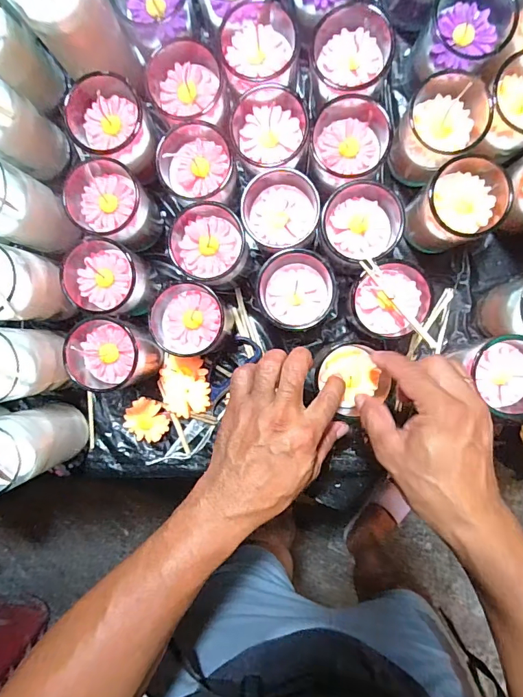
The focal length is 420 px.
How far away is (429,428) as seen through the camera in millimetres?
292

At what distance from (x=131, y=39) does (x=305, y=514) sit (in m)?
1.127

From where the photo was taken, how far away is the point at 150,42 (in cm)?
41.3

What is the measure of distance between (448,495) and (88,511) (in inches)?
49.70

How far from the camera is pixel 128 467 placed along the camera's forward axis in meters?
0.483

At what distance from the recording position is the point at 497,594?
0.278 m

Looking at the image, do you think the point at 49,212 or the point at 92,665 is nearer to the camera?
the point at 92,665

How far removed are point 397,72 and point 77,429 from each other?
1.707 feet

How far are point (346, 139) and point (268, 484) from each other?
31.8 cm

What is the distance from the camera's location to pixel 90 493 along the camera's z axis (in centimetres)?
128.5

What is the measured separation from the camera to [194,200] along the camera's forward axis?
0.399 metres

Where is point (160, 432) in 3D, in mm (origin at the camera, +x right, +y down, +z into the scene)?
(-114, 96, 476)

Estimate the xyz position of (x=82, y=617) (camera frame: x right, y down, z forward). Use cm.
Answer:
(-13.0, 19.6, 30.2)

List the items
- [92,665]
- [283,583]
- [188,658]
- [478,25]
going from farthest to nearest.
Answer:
[283,583] > [188,658] > [478,25] > [92,665]

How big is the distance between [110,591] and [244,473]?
129 mm

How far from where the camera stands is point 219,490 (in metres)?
0.334

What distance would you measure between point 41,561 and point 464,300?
135.7 centimetres

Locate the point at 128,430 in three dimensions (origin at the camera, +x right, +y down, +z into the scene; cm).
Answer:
(-15.1, 9.3, 47.7)

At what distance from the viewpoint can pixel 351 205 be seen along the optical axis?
39.0 centimetres

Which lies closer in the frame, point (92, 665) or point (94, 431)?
point (92, 665)

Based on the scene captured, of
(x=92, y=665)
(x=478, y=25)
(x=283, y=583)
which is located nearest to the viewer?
(x=92, y=665)

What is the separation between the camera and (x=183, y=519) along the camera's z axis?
12.97 inches

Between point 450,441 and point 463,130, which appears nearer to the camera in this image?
point 450,441
